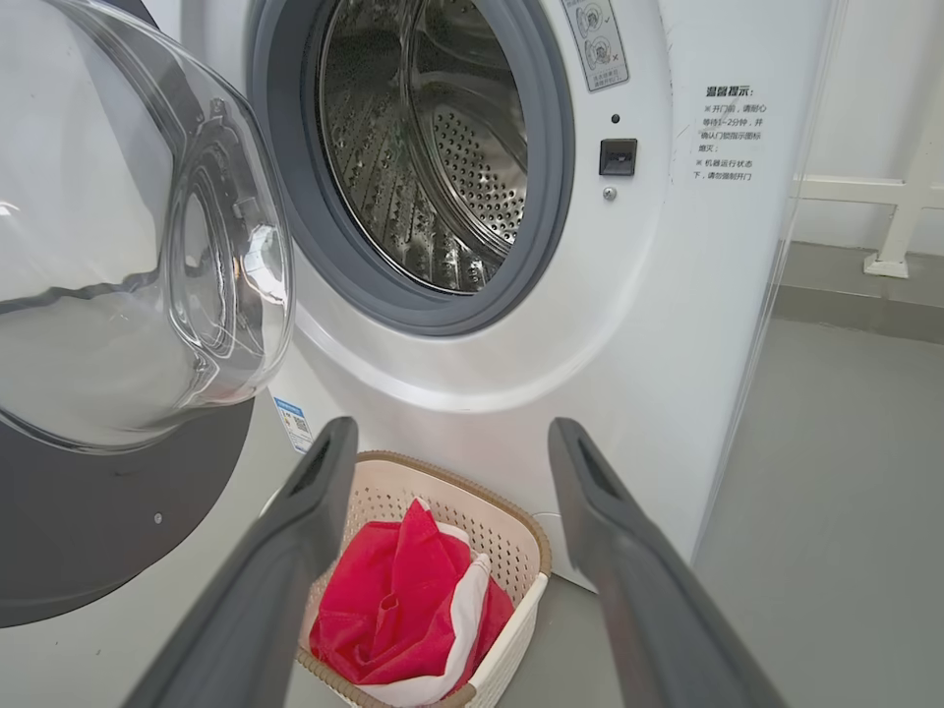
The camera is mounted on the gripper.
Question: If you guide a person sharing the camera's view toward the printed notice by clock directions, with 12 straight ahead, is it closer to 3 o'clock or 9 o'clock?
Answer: 3 o'clock

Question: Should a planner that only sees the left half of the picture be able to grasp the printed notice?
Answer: no

